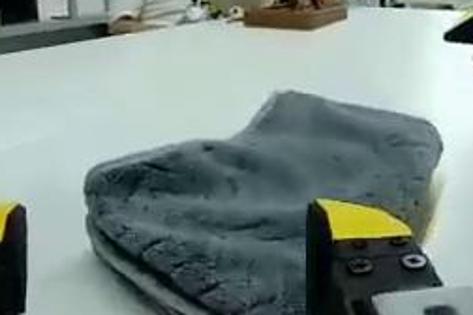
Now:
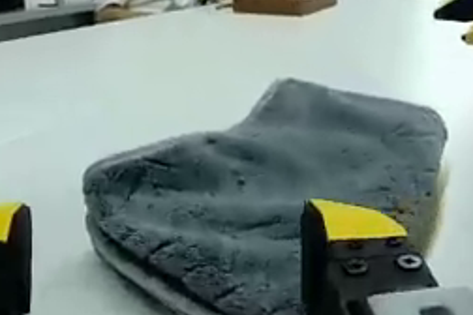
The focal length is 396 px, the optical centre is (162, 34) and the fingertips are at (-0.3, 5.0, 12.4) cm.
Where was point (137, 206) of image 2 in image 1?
[135, 207]
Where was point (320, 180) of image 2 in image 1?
[310, 187]
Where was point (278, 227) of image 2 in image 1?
[267, 229]
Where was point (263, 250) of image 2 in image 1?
[248, 249]
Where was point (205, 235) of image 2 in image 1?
[196, 235]
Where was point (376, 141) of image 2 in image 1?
[368, 150]
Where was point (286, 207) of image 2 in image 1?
[276, 210]
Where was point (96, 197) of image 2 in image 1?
[96, 198]
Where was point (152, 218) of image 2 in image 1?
[147, 218]
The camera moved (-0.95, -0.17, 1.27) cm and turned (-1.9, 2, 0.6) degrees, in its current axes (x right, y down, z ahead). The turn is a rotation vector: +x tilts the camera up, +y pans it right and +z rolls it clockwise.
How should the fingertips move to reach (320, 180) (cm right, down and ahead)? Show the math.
Same point in image 1: (310, 187)
Lens distortion: noticeable, but triangulation still works here
Corrected for the turn = (310, 187) rotated by (1.9, -2, -0.6) degrees = (294, 169)
Disparity in x = 294 − 320 = -26 px
Pixels from centre = 294 − 162 = 132 px
Depth = (focal length × move right − pixels from centre × move ahead) / disparity = (396 × (-0.95) − 132 × 1.27) / (-26) = (-376.2 − 167.64) / (-26) = -543.84 / (-26) = 20.9 cm
Right of the camera ≈ 9.3 cm
Down from the camera ≈ 8.7 cm
From the fingertips = (right, down, depth) − fingertips = (9.3, 8.7, 20.9) − (-0.3, 5.0, 12.4) = (9.6, 3.7, 8.5) cm
Between the fingers? no
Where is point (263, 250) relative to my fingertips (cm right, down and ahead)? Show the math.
Same point in image 1: (248, 249)
Lens distortion: too large to triangulate
Depth ≈ 15.2 cm
Right of the camera ≈ 4.5 cm
Down from the camera ≈ 9.5 cm
From the fingertips = (right, down, depth) − fingertips = (4.5, 9.5, 15.2) − (-0.3, 5.0, 12.4) = (4.8, 4.5, 2.8) cm
Between the fingers? no
